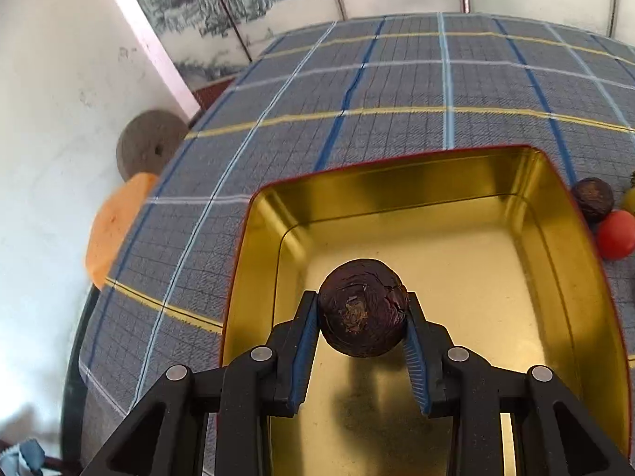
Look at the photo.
Could you tell me the width of the dark brown wrinkled fruit near (363, 299)? No need to be exact.
I'd put it at 35 millimeters.

Can you tell how far the orange stool near (114, 219) is from the camera? No need to be exact.
I'd estimate 568 millimeters.

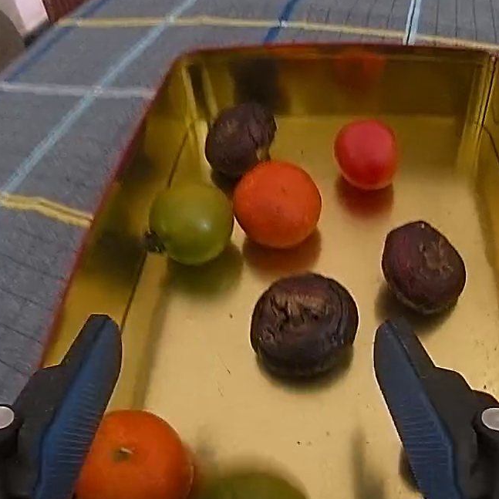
Could you tell me the width of the red tomato near (365, 147)? No need to be exact.
I'd put it at 30 millimeters.

Can you tell how far the red tomato near (365, 147) is from the camera? No need to be exact.
I'd estimate 213 millimeters.

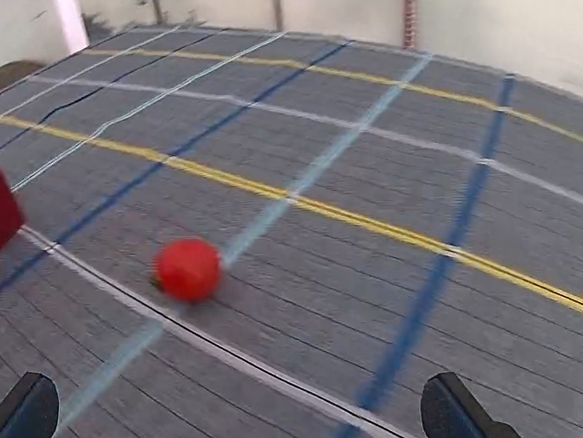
Could you tell me the width of the red fruit near (189, 269)? No need to be exact.
I'd put it at 31 millimeters.

Can you tell how far the red fruit near (189, 269) is from the camera? No need to be exact.
I'd estimate 199 millimeters.

